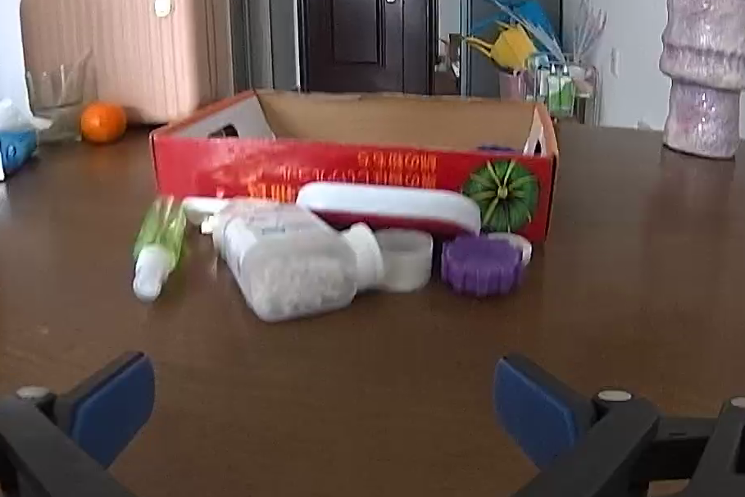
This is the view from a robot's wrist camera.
A tool is carried from the lilac vase at (x=709, y=41) straight over to the purple cap at (x=481, y=267). Does it head right or left in the picture?
Answer: Left.
If this photo is mirrored horizontally, which side of the white pill bottle at (x=290, y=263) will the purple cap at (x=481, y=267) be on, right or left?
Answer: Left.
If this camera image were flipped horizontally once, which side of the lilac vase at (x=709, y=41) would the white pill bottle at (x=290, y=263) be on: left or right?
Answer: Right.
Which fits the blank to make this false, farther from or closer to: 'the white pill bottle at (x=290, y=263) is ___ the camera than the lilac vase at (x=709, y=41)'?
Answer: Farther from.
Sorting the white pill bottle at (x=290, y=263) and the lilac vase at (x=709, y=41) by pixel row counted from the top, largest first, which ends up first in the list: the white pill bottle at (x=290, y=263) or the lilac vase at (x=709, y=41)?
Answer: The white pill bottle.
